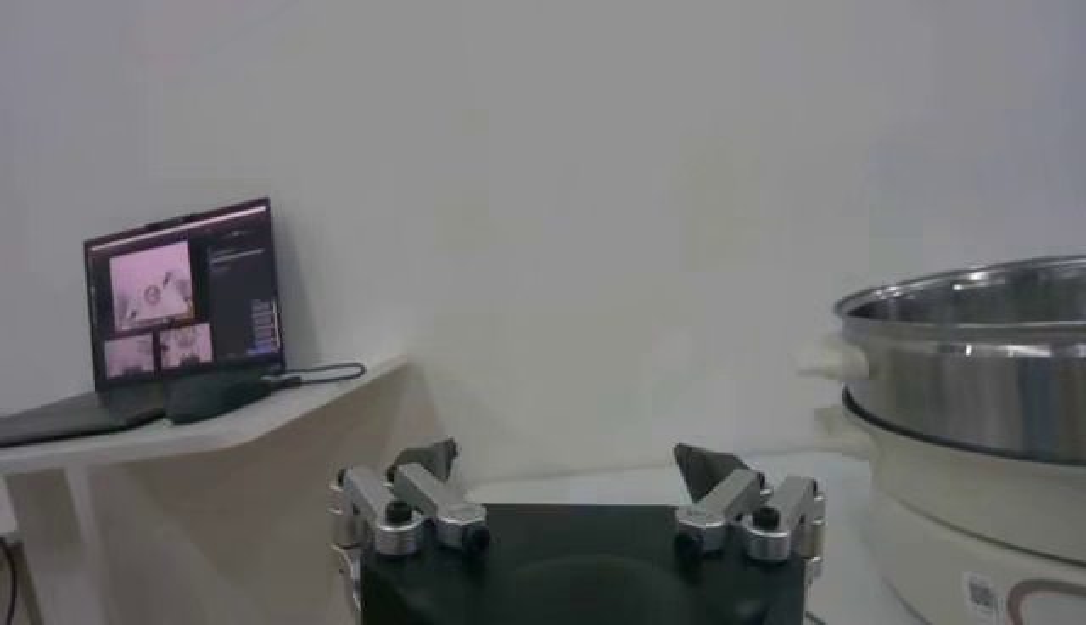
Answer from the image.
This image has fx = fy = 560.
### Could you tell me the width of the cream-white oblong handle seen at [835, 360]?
4.5 centimeters

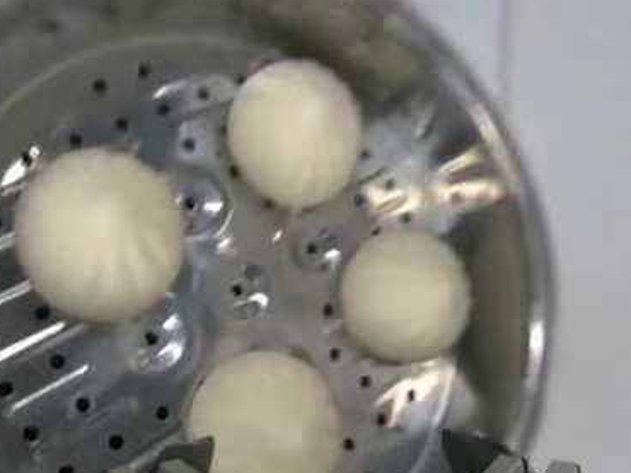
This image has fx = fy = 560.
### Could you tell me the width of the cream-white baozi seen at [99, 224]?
6.8 centimeters

